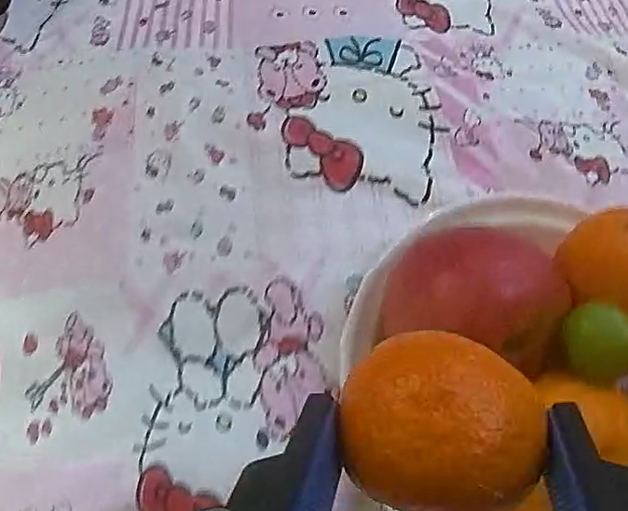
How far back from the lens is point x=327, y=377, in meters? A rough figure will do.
Roughly 0.27 m from the viewpoint.

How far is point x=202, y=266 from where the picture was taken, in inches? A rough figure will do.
About 12 in.

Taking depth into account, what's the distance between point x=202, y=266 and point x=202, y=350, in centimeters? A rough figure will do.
The distance is about 4 cm.

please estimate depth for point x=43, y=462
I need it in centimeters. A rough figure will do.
I'd say 25 cm.

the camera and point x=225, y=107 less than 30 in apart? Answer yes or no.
yes

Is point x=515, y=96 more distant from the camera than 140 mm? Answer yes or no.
yes

